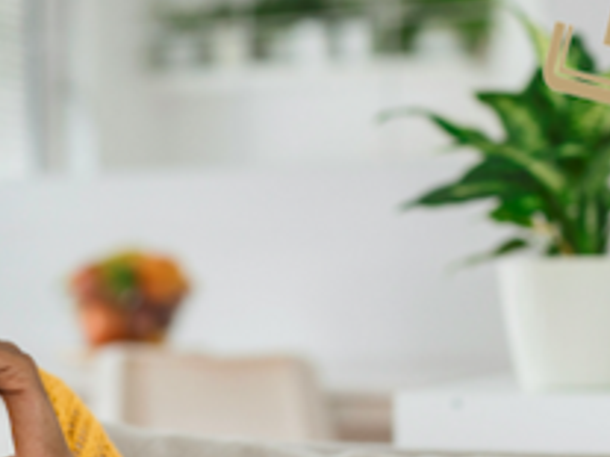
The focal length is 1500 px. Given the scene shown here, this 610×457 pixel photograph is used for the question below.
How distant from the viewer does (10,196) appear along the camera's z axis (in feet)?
11.8

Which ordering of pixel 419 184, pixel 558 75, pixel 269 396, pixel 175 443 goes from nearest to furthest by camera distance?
pixel 558 75 → pixel 175 443 → pixel 269 396 → pixel 419 184

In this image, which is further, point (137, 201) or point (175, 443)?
point (137, 201)

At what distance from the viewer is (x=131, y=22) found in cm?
354

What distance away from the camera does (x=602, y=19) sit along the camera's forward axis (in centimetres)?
319

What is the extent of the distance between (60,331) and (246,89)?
2.40 feet

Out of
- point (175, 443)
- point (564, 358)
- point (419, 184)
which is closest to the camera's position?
point (175, 443)

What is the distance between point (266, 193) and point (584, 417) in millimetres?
1638

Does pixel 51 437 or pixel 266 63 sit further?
pixel 266 63

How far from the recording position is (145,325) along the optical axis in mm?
3103

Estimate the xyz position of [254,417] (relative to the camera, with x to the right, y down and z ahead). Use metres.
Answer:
(-0.09, 0.33, 2.60)

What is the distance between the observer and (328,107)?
338cm

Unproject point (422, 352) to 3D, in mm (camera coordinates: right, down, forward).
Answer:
(251, 268, 3269)

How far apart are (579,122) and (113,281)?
141 centimetres

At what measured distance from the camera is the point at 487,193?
6.27ft

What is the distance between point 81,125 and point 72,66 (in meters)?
0.15

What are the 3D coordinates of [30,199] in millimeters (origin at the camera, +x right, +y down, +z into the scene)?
(-663, -72, 3582)

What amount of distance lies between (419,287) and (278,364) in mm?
753

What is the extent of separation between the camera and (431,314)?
10.7ft

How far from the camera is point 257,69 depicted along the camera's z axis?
3.43 meters

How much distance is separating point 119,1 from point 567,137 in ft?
6.10

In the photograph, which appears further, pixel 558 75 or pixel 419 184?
pixel 419 184

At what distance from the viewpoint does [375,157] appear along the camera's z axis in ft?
10.9
